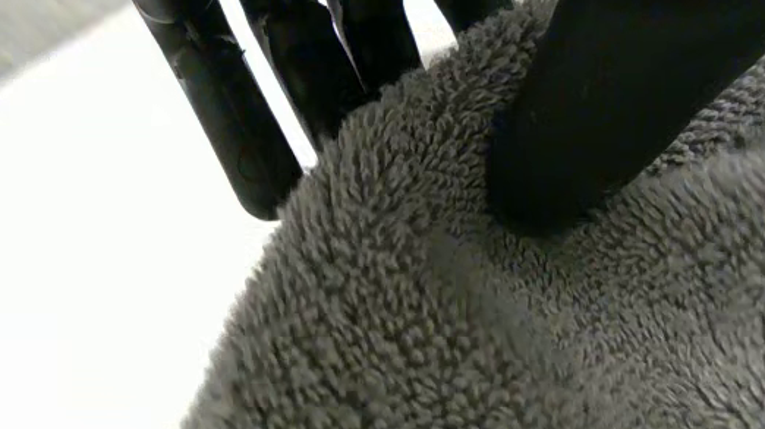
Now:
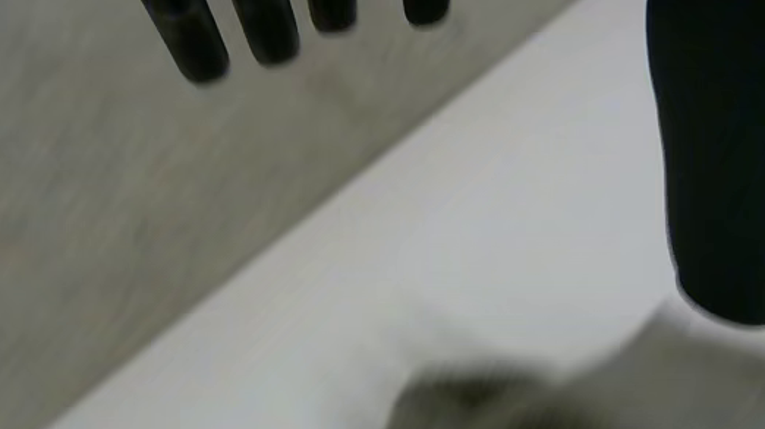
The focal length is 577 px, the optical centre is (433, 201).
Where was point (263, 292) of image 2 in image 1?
out of view
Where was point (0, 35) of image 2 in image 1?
out of view
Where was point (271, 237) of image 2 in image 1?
out of view
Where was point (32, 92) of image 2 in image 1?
out of view
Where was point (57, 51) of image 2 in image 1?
out of view
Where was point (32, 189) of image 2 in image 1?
out of view
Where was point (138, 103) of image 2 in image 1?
out of view
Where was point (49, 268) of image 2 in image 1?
out of view
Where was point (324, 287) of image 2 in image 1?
out of view
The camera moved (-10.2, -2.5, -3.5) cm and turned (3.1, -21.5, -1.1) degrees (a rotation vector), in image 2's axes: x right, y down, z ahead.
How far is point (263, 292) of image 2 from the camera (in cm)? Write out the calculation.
In image 1: out of view, so can't triangulate
Estimated depth ≈ 56.2 cm
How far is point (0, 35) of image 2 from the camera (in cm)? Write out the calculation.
In image 1: out of view, so can't triangulate
Estimated depth ≈ 48.5 cm
